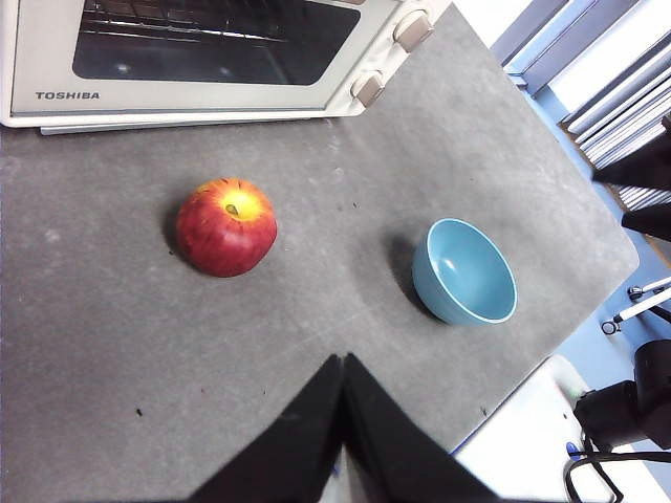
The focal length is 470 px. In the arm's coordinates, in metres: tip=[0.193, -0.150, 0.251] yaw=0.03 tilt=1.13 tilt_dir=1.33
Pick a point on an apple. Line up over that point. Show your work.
Apple: pixel (226, 225)
Where the gripper would land: below the image
Gap right in the image ≈ -0.009 m
Gap up in the image ≈ 0.178 m
Image right, in the arm's axes = (cos(yaw), sin(yaw)) = (cos(0.03), sin(0.03)) = (1.000, 0.030)
Image up, in the arm's axes = (-sin(yaw), cos(yaw)) = (-0.030, 1.000)
Move = gap right × image right + gap up × image up = -0.009 × (1.000, 0.030) + 0.178 × (-0.030, 1.000) = (-0.014, 0.178) m
Target = tip + move = (0.193, -0.150) + (-0.014, 0.178) = (0.179, 0.028) m
Length of the move = √((-0.014)² + 0.178²) = 0.179 m
Lined up already (within 0.02 m)? 0.179 ≥ 0.02, so no
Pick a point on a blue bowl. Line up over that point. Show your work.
Blue bowl: pixel (462, 277)
Where the gripper would land: below the image
Gap right in the image ≈ 0.273 m
Gap up in the image ≈ 0.273 m
Image right, in the arm's axes = (cos(yaw), sin(yaw)) = (cos(0.03), sin(0.03)) = (1.000, 0.030)
Image up, in the arm's axes = (-sin(yaw), cos(yaw)) = (-0.030, 1.000)
Move = gap right × image right + gap up × image up = 0.273 × (1.000, 0.030) + 0.273 × (-0.030, 1.000) = (0.265, 0.281) m
Target = tip + move = (0.193, -0.150) + (0.265, 0.281) = (0.458, 0.131) m
Length of the move = √(0.265² + 0.281²) = 0.386 m
Lined up already (within 0.02 m)? 0.386 ≥ 0.02, so no
